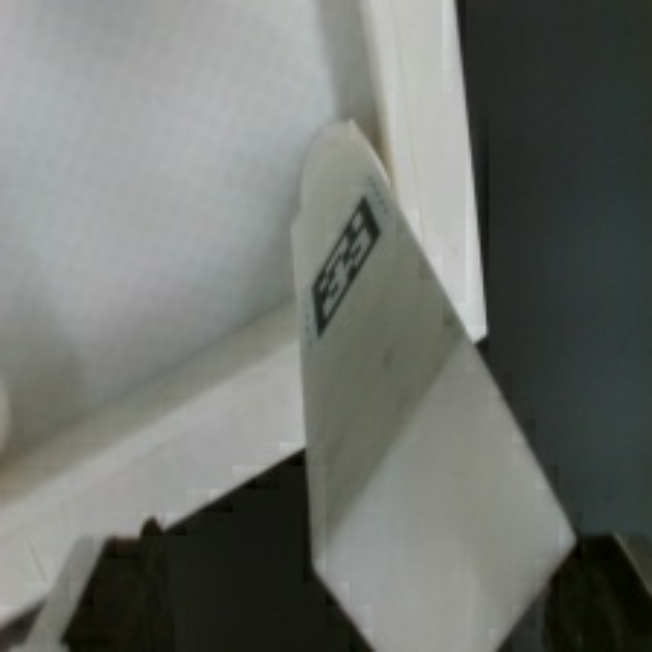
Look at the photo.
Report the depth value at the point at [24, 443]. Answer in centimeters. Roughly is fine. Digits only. 20
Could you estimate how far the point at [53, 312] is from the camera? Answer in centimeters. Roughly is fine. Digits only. 19
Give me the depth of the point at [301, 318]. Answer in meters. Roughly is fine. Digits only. 0.13
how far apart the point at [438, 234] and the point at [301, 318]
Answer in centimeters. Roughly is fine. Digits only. 7
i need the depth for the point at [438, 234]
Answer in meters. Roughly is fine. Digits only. 0.18
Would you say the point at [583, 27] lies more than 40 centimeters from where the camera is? No
